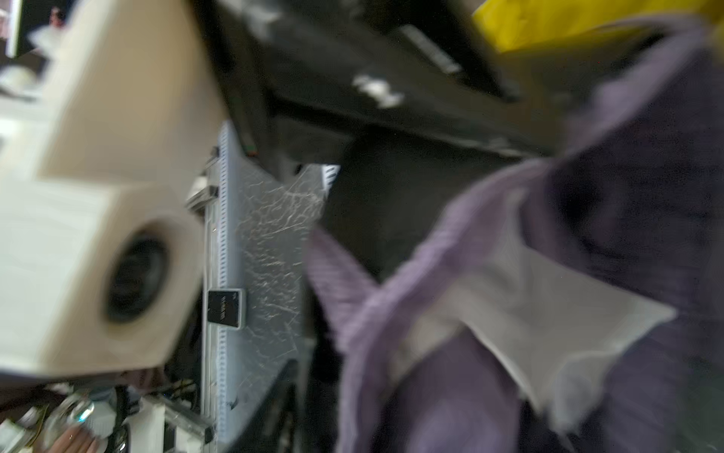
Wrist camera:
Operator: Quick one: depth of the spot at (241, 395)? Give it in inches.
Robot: 21.3
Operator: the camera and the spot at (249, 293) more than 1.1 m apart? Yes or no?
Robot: no
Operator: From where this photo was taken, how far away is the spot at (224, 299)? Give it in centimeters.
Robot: 59.8
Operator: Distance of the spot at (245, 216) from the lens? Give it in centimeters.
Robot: 60.0
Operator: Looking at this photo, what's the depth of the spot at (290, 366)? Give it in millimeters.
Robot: 86
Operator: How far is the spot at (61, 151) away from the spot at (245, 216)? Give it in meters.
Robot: 0.593
